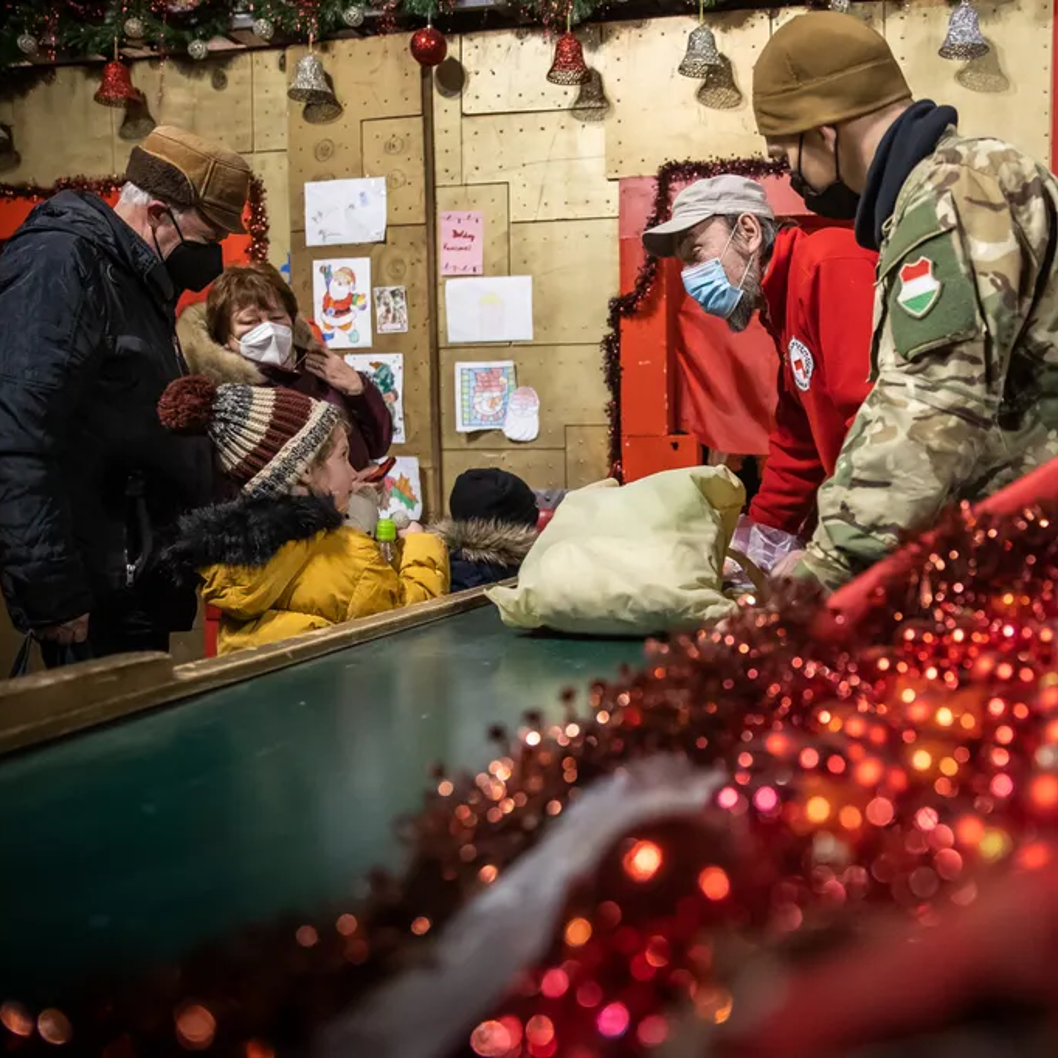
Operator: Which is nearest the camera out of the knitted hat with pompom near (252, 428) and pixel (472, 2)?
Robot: The knitted hat with pompom near (252, 428).
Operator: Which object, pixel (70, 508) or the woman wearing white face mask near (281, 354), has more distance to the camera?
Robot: The woman wearing white face mask near (281, 354).
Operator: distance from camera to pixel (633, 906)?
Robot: Roughly 0.79 metres.
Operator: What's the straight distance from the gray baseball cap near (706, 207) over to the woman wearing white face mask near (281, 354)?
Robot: Roughly 0.98 metres.
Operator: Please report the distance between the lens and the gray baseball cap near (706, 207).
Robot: Roughly 2.31 metres.
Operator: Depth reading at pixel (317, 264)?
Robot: Roughly 3.54 metres.
